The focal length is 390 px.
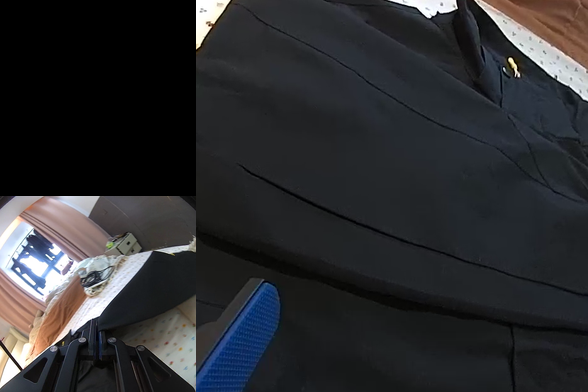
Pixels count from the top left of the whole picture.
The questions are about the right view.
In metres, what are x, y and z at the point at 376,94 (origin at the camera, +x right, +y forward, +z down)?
(-0.012, 0.275, -0.073)

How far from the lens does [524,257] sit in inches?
10.11

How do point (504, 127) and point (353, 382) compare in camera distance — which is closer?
point (353, 382)

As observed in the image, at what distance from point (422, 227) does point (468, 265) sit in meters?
0.038

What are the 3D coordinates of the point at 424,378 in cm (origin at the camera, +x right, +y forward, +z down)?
(1.5, 18.3, 9.4)

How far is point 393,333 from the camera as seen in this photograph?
19.1 centimetres

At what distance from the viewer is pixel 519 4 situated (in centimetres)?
58.7

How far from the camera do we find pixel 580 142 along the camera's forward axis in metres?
0.396

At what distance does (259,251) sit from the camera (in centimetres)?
18.0

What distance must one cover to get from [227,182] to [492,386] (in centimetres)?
18.0

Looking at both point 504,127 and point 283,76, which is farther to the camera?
point 504,127

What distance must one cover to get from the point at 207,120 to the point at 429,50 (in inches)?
9.06

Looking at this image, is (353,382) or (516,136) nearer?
(353,382)

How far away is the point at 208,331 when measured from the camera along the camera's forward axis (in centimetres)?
8.5

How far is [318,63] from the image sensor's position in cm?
26.2

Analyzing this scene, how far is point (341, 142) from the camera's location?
0.771 feet

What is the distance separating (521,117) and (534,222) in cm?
13.2
